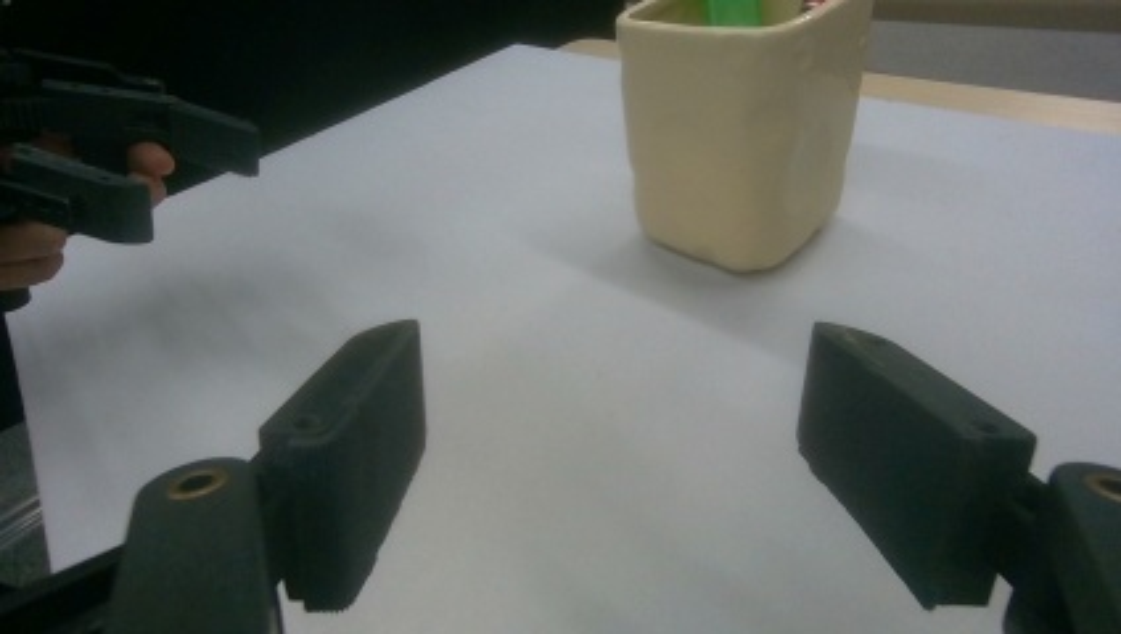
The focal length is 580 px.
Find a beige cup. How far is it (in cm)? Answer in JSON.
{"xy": [741, 93], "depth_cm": 21.2}
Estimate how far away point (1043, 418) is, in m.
0.193
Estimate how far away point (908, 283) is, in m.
0.253
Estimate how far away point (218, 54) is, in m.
0.629
